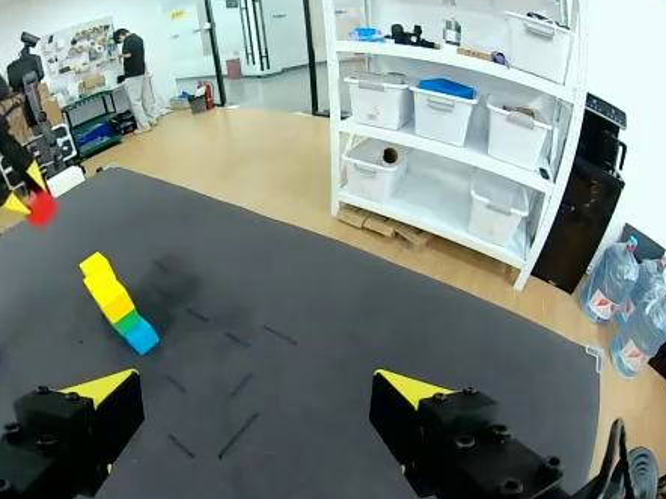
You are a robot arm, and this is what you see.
Is pixel [152, 184] further back in the scene than pixel [290, 453]? Yes or no?

Yes.

Give me the range from the camera to pixel [119, 24]. Tell me briefly.

286.1 centimetres.

What's the distance to pixel [104, 285] from the camera position? Tell me briefly.

The depth is 26.8 centimetres.

How far is pixel [189, 498] located from pixel [255, 32]? Tell me briefly.

It's about 420.4 centimetres.

I want the one farther from the camera, pixel [255, 32] or pixel [76, 260]. Tell me briefly.

Pixel [255, 32] is the farther one.

Estimate the camera's range to pixel [189, 498]. Tell me briefly.

I'd say 19.2 centimetres.

